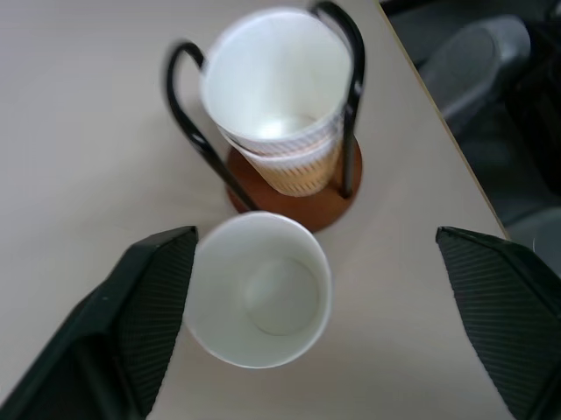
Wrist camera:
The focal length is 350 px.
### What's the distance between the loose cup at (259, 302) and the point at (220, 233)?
About 0.085 meters.

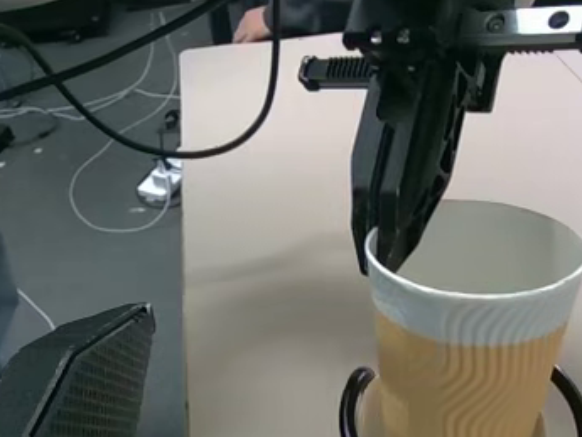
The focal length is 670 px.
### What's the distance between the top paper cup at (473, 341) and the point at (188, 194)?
About 0.386 meters.

